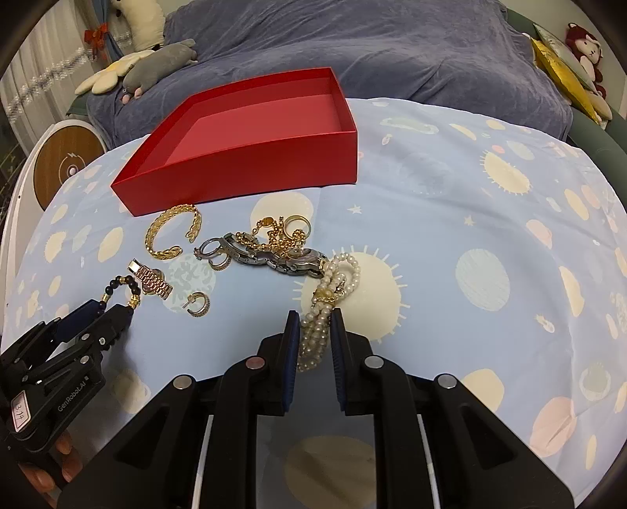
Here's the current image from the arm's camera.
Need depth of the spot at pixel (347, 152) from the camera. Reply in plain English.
It's about 16.9 cm away.

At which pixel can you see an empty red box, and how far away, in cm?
(251, 168), 17.9 cm

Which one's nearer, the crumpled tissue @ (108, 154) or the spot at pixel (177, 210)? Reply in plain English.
I'd need a view that shows the crumpled tissue, and this one doesn't.

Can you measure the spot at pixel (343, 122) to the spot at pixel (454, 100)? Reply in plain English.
Estimated: 67.5 cm.

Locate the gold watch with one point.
(155, 280)

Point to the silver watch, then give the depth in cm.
(270, 259), 15.7 cm

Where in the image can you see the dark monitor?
No dark monitor in view, so I can't say.

